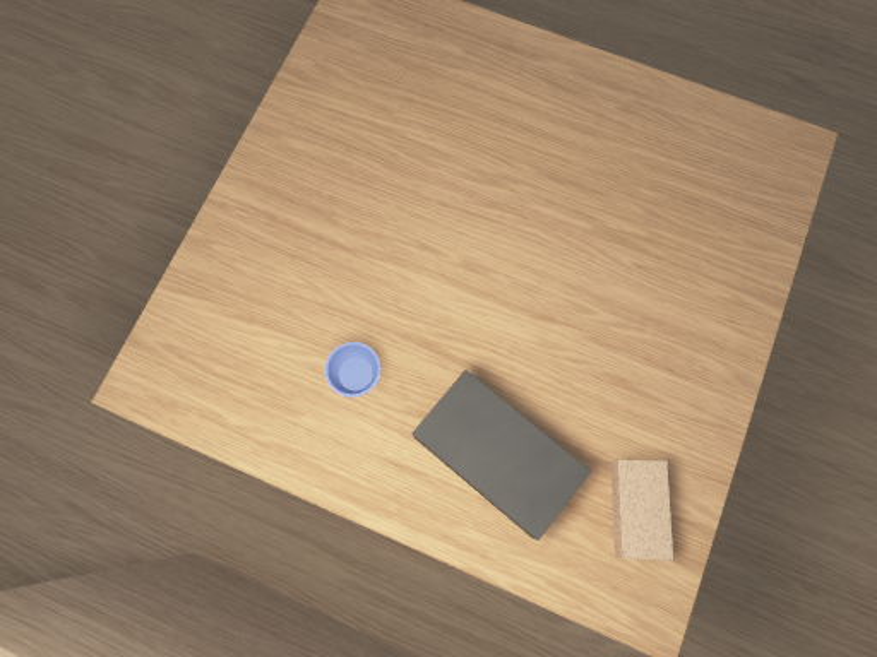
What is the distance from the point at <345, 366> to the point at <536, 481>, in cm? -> 36.2
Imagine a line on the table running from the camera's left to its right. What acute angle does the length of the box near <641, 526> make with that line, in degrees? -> 89
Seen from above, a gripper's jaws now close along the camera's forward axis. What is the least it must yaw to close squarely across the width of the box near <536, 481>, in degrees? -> 40
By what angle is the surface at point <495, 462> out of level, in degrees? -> 0
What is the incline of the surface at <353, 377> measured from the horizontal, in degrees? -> 0
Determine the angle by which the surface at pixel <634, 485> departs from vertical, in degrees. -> 90
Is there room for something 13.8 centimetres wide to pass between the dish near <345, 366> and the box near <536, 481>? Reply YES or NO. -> NO
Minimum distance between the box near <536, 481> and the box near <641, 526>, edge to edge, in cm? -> 4.8
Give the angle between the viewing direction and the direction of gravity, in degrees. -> 15
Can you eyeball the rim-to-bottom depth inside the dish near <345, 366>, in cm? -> 3.7
